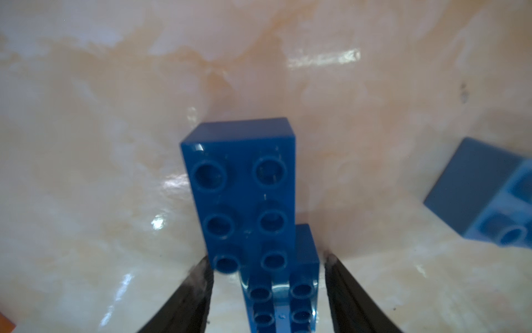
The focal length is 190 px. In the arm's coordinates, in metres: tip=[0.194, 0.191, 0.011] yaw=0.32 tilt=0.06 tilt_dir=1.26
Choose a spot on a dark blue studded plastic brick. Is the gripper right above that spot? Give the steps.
Dark blue studded plastic brick: pixel (242, 179)
Spot straight below the gripper: (268, 267)
Offset right in the image ~ -0.009 m
Offset up in the image ~ 0.058 m
Image right, in the arm's axes = (cos(yaw), sin(yaw)) = (cos(0.32), sin(0.32)) = (0.949, 0.315)
Image up, in the arm's axes = (-sin(yaw), cos(yaw)) = (-0.315, 0.949)
Move = offset right * image right + offset up * image up = -0.009 * (0.949, 0.315) + 0.058 * (-0.315, 0.949) = (-0.027, 0.052) m
Target = tip + move = (0.194, 0.191) + (-0.027, 0.052) = (0.167, 0.243) m
Length of the move = sqrt((-0.027)**2 + 0.052**2) = 0.059 m
Lined up (within 0.02 m)? 0.059 >= 0.02, so no
